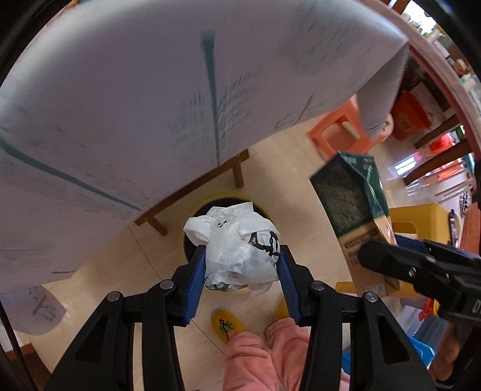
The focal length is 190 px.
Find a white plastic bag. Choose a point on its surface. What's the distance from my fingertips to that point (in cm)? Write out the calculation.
Where the fingertips would meet: pixel (239, 251), depth ≈ 13.1 cm
White plastic bag: pixel (243, 241), depth ≈ 10.8 cm
Ahead = object depth - fingertip depth = 10.8 - 13.1 = -2.3 cm
Right of the fingertips ≈ 0.2 cm
Down from the fingertips ≈ -1.2 cm
Straight-line distance = √(ahead² + right² + down²) = √((-2.3)² + 0.2² + (-1.2)²) = 2.6 cm
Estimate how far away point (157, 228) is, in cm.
57.7
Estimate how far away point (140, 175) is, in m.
0.10
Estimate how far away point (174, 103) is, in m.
0.07
